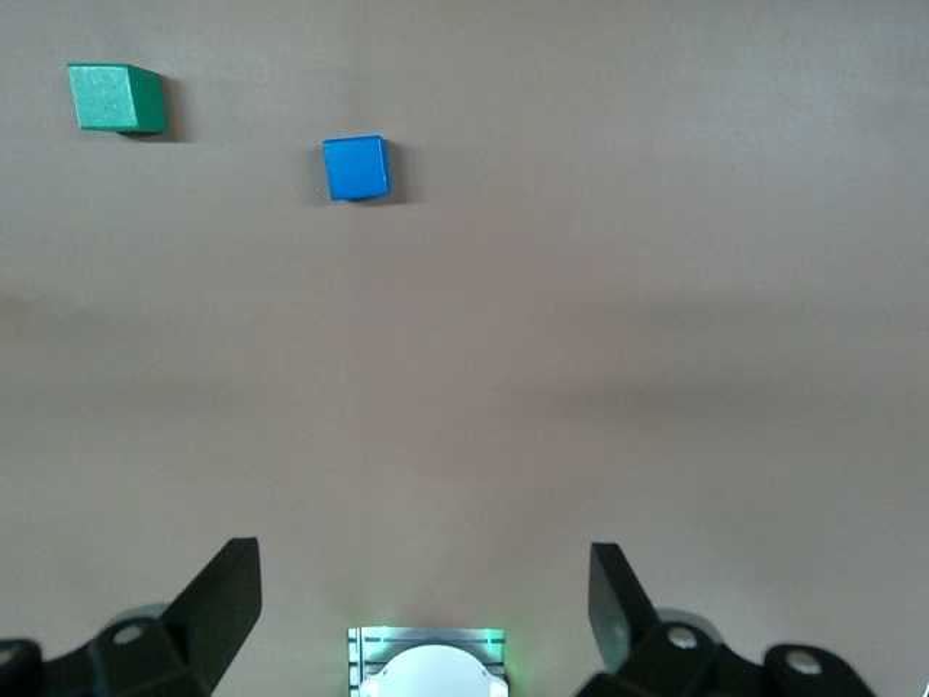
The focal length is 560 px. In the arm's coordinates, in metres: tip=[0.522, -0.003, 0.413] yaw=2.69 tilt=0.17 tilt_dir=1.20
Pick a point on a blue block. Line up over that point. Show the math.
Blue block: at (356, 170)
Spot straight below the gripper: (446, 294)
Error right in the picture: about -0.073 m
Error up in the picture: about 0.116 m
Picture right, in the arm's axes = (cos(yaw), sin(yaw)) = (cos(2.69), sin(2.69)) = (-0.900, 0.436)
Picture up, in the arm's axes = (-sin(yaw), cos(yaw)) = (-0.436, -0.900)
Move = error right * picture right + error up * picture up = -0.073 * (-0.900, 0.436) + 0.116 * (-0.436, -0.900) = (0.015, -0.136) m
Target = tip + move = (0.522, -0.003) + (0.015, -0.136) = (0.537, -0.139) m
Distance to move = sqrt(0.015^2 + (-0.136)^2) = 0.137 m
Lined up before moving (within 0.02 m)? 0.137 >= 0.02, so no
